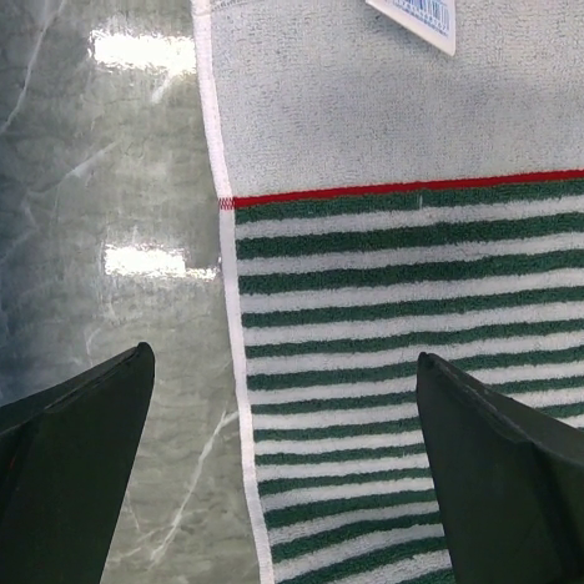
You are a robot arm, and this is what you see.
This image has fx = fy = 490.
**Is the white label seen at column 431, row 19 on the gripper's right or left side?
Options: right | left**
right

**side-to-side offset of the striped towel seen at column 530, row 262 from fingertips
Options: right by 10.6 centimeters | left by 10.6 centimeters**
right by 10.6 centimeters

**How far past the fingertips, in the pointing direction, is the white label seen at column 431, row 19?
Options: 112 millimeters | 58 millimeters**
112 millimeters

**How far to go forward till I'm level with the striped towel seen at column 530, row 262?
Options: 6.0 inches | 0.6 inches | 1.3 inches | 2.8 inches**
2.8 inches

